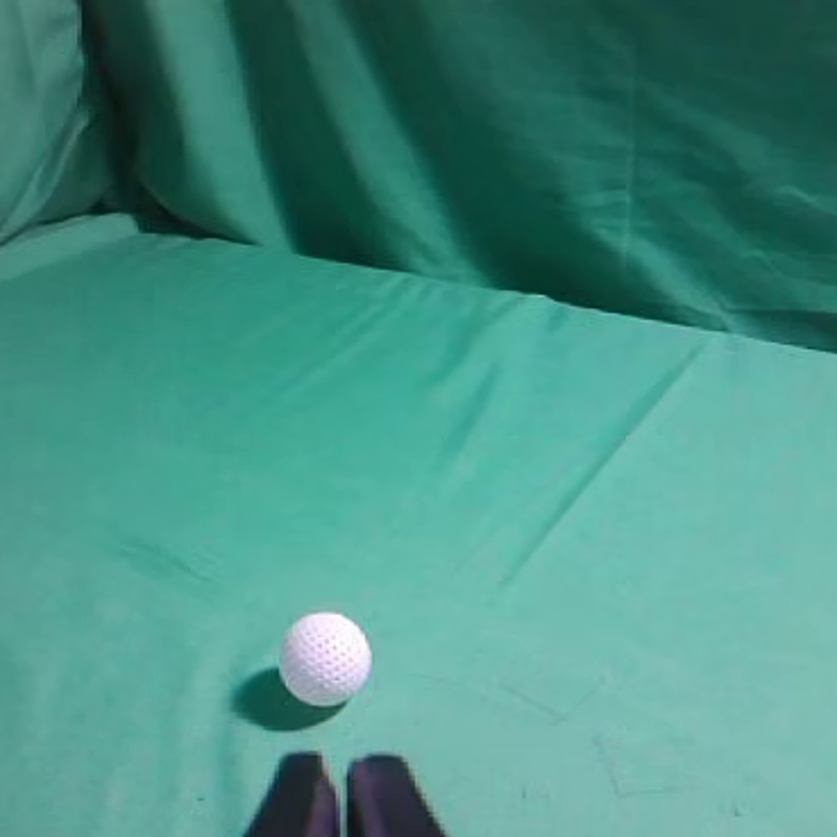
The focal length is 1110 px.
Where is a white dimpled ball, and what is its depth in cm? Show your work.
Location: (327, 652)
Endpoints: (291, 692), (357, 627)
Size in the image = √((357 - 291)² + (692 - 627)²) = 93 px
Actual size ≈ 4.0 cm
Distance from the camera = focal length × actual size / size in the image = 1110 × 4.0 / 93 = 47.7 cm
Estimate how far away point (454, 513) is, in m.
0.60
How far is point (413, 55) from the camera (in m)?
0.80
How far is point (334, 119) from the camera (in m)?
0.85
